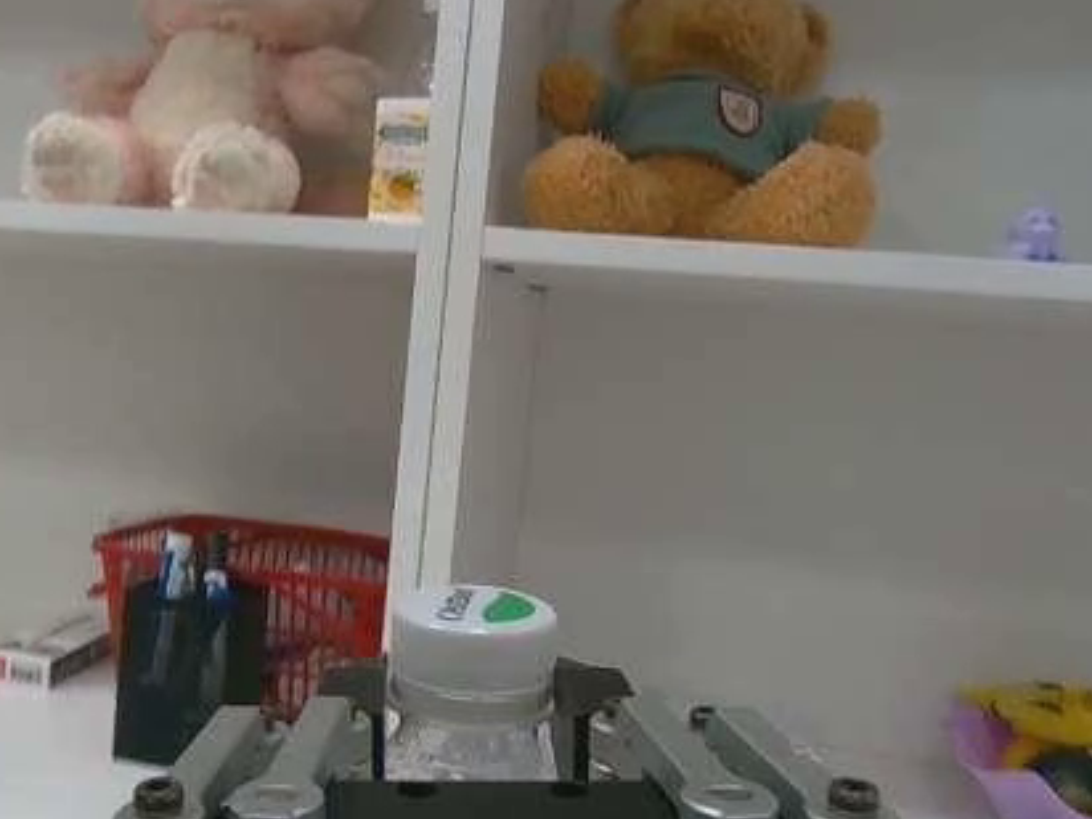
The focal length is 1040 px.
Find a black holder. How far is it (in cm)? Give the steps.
Pixel: (170, 669)
Opposite edges: (119, 670), (262, 675)
Apparent size = sqrt((262 - 119)^2 + (675 - 670)^2) = 143 px
Physical size: about 8.8 cm
Depth = focal length * physical size / apparent size = 1040 * 8.8 / 143 = 64.0 cm
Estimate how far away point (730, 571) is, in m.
0.80
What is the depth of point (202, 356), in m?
0.91
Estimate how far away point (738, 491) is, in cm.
79.5
